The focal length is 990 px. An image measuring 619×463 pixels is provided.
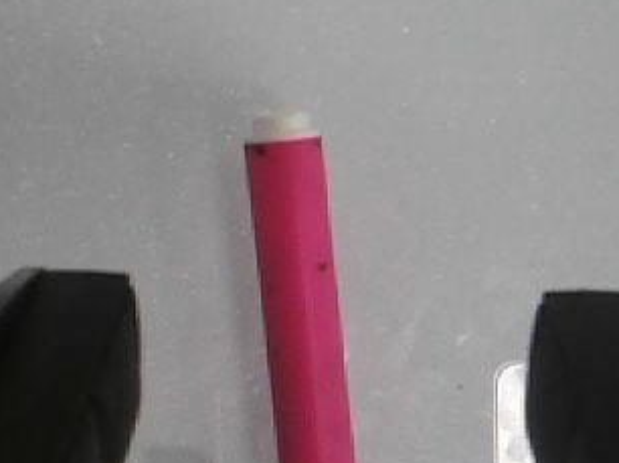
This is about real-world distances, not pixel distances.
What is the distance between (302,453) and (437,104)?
0.078 metres

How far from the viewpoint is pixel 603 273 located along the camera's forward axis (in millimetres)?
221

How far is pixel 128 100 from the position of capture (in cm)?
20.6

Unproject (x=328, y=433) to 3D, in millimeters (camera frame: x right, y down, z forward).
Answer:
(4, 40, 206)

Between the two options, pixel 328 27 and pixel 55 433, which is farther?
pixel 328 27

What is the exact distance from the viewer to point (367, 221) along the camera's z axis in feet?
0.702

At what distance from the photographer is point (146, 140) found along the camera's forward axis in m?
0.207

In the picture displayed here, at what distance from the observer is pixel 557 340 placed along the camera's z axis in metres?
0.103

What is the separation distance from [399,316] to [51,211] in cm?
7.6

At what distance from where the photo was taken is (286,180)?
199 mm

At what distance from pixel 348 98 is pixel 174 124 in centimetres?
3.7

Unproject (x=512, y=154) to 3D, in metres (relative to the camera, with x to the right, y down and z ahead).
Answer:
(0.045, -0.017, 0.217)

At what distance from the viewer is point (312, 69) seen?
0.210 metres

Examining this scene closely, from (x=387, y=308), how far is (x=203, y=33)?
7.1 centimetres

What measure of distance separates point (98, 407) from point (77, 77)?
0.121 meters

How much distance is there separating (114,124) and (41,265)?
3.2 centimetres

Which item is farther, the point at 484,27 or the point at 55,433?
the point at 484,27

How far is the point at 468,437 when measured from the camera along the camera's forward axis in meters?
0.221

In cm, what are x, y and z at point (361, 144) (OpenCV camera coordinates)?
(1.1, -1.9, 21.2)

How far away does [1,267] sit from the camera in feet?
0.676

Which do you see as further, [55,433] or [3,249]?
[3,249]
